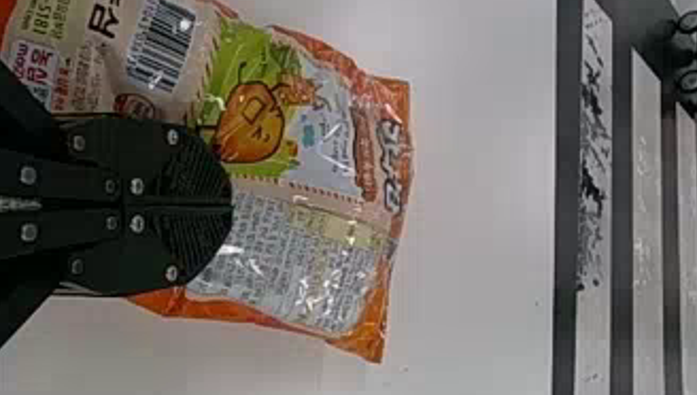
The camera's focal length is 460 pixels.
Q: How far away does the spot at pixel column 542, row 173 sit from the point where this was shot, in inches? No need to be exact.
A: roughly 18 in
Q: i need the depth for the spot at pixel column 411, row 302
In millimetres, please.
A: roughly 326 mm
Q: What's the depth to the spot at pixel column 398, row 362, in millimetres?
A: roughly 313 mm
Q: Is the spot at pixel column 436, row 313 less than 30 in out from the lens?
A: yes
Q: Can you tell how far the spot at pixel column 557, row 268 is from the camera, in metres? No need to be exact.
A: roughly 2.01 m
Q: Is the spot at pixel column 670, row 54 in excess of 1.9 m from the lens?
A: yes
